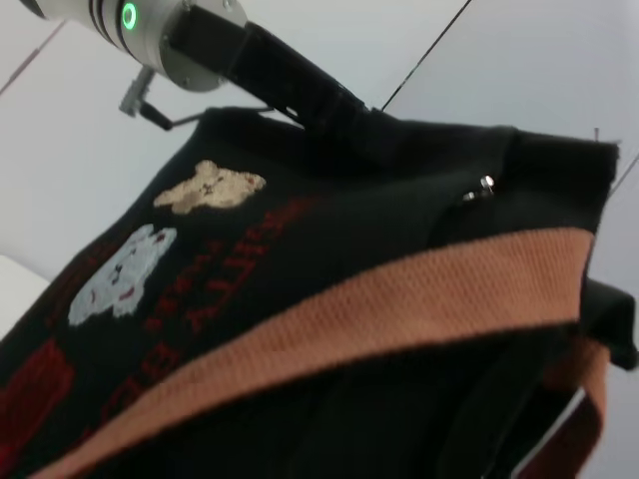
The point at <82, 98> is how far from the camera?
=> 76.0 cm
Based on this photo, what's the distance between the point at <535, 54> and the point at <487, 76>?
=> 6.5 cm
Need depth of the point at <539, 65> from the camera.
=> 79.4 cm
Order the point at <588, 48> and the point at <624, 202> by distance to the camera: which is closest?
=> The point at <624, 202>
In this picture, how far from the camera is the point at <487, 76>?
=> 81.9 cm
So how far away from us is the point at <535, 54> in this picture?
=> 80.4 cm
Tell me the distance between the point at <539, 65> and the point at <624, 202>.
=> 24.6 cm
Tell me how far into the scene the point at <120, 79> sits, measured from the camera.
=> 77.1 cm
